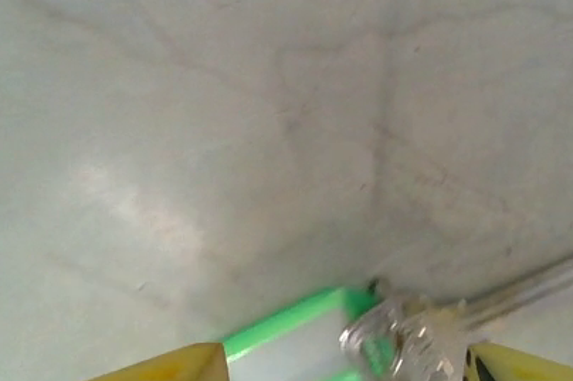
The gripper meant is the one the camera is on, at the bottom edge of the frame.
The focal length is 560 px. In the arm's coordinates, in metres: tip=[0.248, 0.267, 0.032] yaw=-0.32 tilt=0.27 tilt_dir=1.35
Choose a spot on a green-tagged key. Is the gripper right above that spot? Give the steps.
Green-tagged key: at (406, 351)
Going straight down, the gripper lands at: (347, 317)
Error right in the image ≈ 0.012 m
Error up in the image ≈ -0.008 m
Image right, in the arm's axes = (cos(yaw), sin(yaw)) = (cos(-0.32), sin(-0.32)) = (0.949, -0.315)
Image up, in the arm's axes = (-sin(yaw), cos(yaw)) = (0.315, 0.949)
Move = error right × image right + error up × image up = 0.012 × (0.949, -0.315) + (-0.008) × (0.315, 0.949) = (0.009, -0.011) m
New position = tip + move = (0.248, 0.267) + (0.009, -0.011) = (0.257, 0.256) m
Distance to move = √(0.009² + (-0.011)²) = 0.014 m
Lined up (within 0.02 m)? 0.014 < 0.02, so yes
